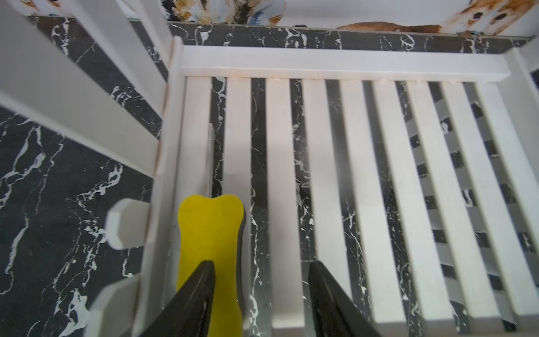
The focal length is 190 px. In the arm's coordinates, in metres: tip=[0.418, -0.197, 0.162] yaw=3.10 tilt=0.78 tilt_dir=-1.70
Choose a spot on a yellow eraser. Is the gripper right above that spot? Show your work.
Yellow eraser: pixel (210, 233)
Spot straight below the gripper: (253, 245)
Gap right in the image ≈ -0.029 m
Gap up in the image ≈ 0.017 m
Image right, in the arm's axes = (cos(yaw), sin(yaw)) = (cos(3.10), sin(3.10)) = (-0.999, 0.042)
Image up, in the arm's axes = (-sin(yaw), cos(yaw)) = (-0.042, -0.999)
Move = gap right × image right + gap up × image up = -0.029 × (-0.999, 0.042) + 0.017 × (-0.042, -0.999) = (0.028, -0.018) m
New position = tip + move = (0.418, -0.197) + (0.028, -0.018) = (0.446, -0.215) m
Distance to move = √(0.028² + (-0.018)²) = 0.033 m
Lined up (within 0.02 m)? 0.033 ≥ 0.02, so no
